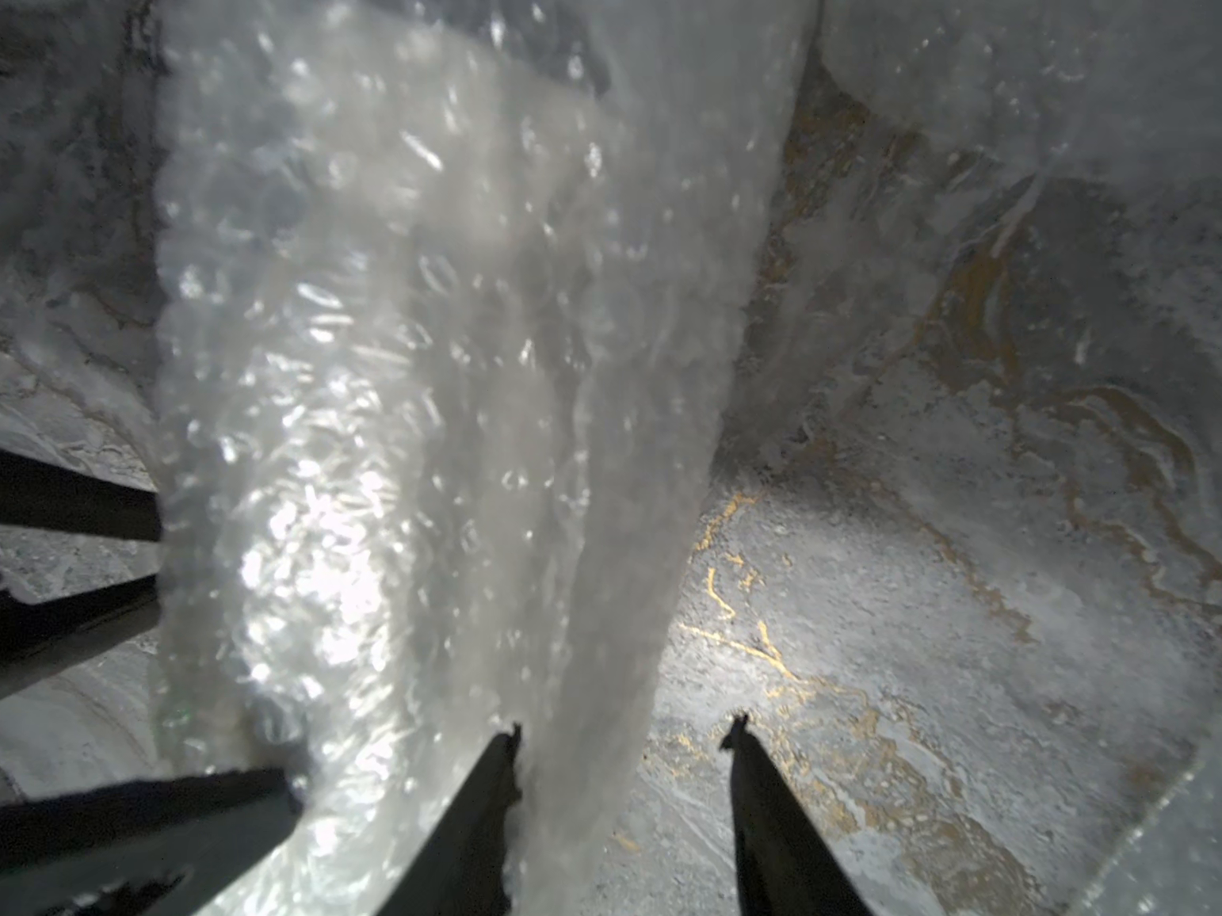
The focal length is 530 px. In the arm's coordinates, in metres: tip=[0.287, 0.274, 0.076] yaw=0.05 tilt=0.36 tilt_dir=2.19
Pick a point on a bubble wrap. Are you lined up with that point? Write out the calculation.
Bubble wrap: pixel (462, 192)
Going straight down, the gripper lands at: (680, 616)
Error right in the image ≈ -0.024 m
Error up in the image ≈ 0.088 m
Image right, in the arm's axes = (cos(yaw), sin(yaw)) = (cos(0.05), sin(0.05)) = (0.999, 0.050)
Image up, in the arm's axes = (-sin(yaw), cos(yaw)) = (-0.050, 0.999)
Move = error right * image right + error up * image up = -0.024 * (0.999, 0.050) + 0.088 * (-0.050, 0.999) = (-0.028, 0.087) m
Goal = tip + move = (0.287, 0.274) + (-0.028, 0.087) = (0.259, 0.361) m
Distance to move = sqrt((-0.028)^2 + 0.087^2) = 0.091 m
Lined up (within 0.02 m)? 0.091 >= 0.02, so no
